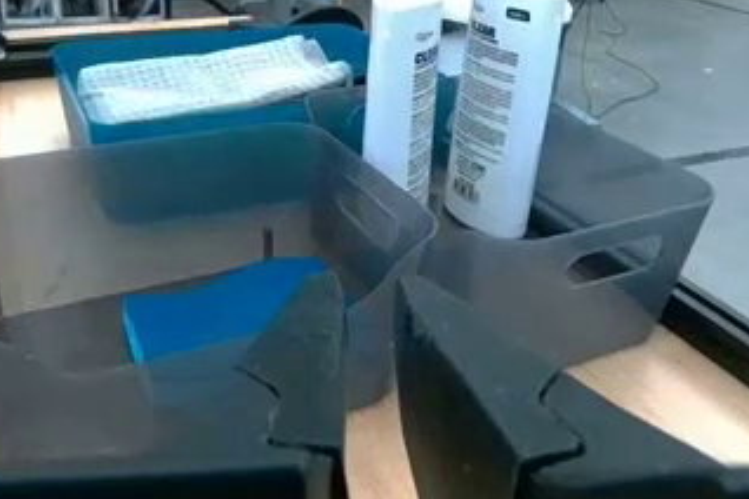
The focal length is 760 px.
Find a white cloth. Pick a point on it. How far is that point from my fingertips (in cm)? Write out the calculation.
Where the fingertips would meet: pixel (382, 307), depth ≈ 10.9 cm
White cloth: pixel (140, 90), depth ≈ 52.4 cm
Forward = object depth - fingertip depth = 52.4 - 10.9 = 41.5 cm
Right of the fingertips ≈ -12.6 cm
Down from the fingertips ≈ -7.8 cm
Total distance = √(forward² + right² + down²) = √(41.5² + (-12.6)² + (-7.8)²) = 44.1 cm
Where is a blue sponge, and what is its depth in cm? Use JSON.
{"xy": [180, 321], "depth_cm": 34.5}
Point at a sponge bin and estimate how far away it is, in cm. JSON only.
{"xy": [55, 231], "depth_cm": 36.8}
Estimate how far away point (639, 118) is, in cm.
316.5
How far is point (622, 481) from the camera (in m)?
0.04
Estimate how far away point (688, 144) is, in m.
2.94
